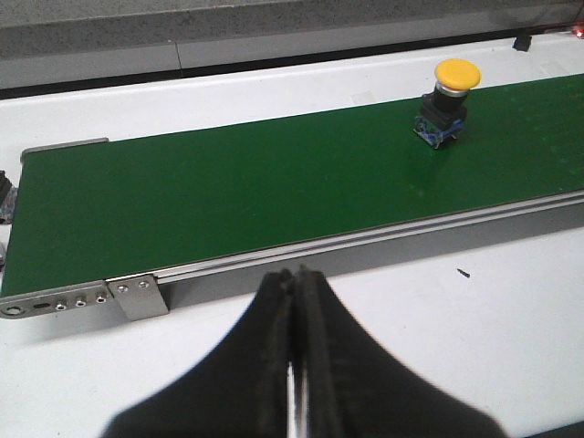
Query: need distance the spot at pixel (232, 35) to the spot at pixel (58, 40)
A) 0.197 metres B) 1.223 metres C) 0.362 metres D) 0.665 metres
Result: A
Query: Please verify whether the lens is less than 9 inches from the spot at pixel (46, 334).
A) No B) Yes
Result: A
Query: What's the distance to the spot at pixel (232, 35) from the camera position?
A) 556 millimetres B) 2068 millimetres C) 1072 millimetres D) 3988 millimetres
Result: A
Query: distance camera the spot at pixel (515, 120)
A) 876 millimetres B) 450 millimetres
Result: B
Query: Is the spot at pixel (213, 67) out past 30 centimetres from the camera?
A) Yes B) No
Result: A
